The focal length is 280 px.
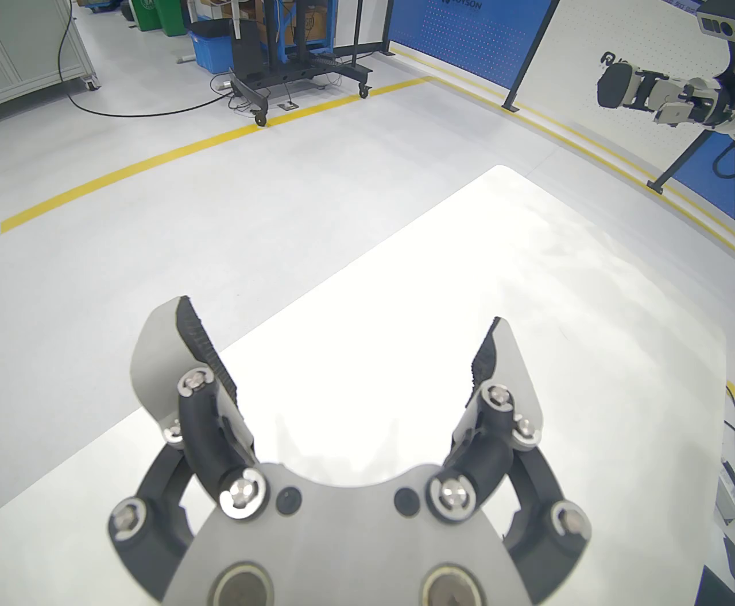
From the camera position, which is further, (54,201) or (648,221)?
(648,221)

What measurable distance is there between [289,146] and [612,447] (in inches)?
75.10

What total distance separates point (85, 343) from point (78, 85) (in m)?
2.475

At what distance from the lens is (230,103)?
6.211 feet

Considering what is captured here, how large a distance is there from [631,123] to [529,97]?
0.855m

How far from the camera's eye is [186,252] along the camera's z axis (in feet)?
3.704

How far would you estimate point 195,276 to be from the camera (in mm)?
1070

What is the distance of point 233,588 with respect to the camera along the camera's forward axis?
1.73 inches

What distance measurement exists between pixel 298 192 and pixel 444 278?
1.229 meters

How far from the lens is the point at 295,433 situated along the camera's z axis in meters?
0.271

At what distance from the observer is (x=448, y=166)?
176.4 centimetres

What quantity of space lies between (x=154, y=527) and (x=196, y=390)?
3.3 centimetres

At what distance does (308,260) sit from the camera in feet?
3.897

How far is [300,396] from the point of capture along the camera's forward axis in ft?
0.953

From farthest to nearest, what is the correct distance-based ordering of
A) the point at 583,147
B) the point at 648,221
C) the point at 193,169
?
the point at 583,147 → the point at 648,221 → the point at 193,169

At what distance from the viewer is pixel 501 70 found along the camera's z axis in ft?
7.777

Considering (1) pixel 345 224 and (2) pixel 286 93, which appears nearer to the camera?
(1) pixel 345 224

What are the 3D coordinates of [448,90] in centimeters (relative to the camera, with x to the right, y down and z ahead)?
(92.4, -206.8, 252.5)

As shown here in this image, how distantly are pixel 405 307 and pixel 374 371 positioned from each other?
10.5 centimetres

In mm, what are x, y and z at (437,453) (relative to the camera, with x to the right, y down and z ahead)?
(90, 153, 284)

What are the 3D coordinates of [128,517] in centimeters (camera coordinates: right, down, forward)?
(-5.4, 5.1, 6.1)

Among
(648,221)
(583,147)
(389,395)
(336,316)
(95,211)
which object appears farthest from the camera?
(583,147)

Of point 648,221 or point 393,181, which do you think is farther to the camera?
point 648,221
